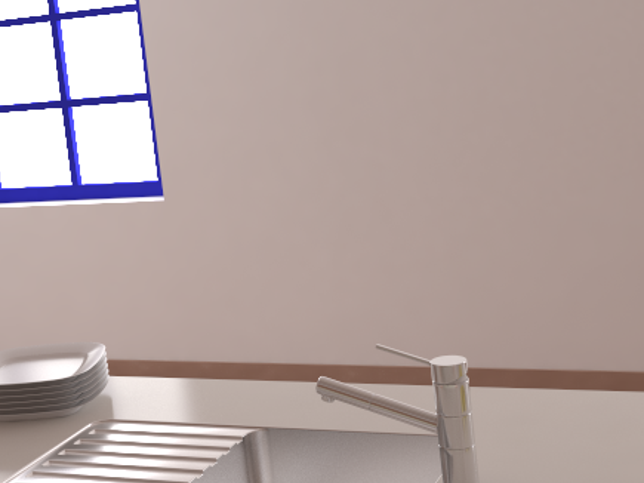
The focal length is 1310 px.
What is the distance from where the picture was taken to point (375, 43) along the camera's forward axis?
4.40 meters

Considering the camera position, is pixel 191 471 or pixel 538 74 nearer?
pixel 191 471

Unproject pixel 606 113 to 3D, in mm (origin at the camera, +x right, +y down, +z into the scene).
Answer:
(878, -402, 4187)

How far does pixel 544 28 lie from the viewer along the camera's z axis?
4191mm

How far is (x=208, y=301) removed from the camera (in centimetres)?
484

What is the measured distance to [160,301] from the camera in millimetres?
4915

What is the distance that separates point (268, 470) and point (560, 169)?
2490mm

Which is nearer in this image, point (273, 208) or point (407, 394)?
point (407, 394)

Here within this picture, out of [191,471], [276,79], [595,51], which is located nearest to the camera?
[191,471]

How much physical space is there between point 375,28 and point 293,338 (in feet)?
3.77

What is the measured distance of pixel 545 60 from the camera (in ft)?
13.8

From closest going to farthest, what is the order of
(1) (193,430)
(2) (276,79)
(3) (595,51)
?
(1) (193,430) < (3) (595,51) < (2) (276,79)

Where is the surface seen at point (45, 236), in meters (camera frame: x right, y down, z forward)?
(-1.07, -0.02, 5.04)

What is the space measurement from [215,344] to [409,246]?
85 centimetres

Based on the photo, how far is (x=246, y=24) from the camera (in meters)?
4.54

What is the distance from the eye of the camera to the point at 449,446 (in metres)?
1.64

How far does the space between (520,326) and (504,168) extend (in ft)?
1.73

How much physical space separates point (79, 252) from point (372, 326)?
1.19 m

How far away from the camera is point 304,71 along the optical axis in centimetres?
451

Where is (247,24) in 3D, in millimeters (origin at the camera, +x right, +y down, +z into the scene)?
(-256, -755, 4539)

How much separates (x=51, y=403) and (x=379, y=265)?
2.54m

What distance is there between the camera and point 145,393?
2.20 metres
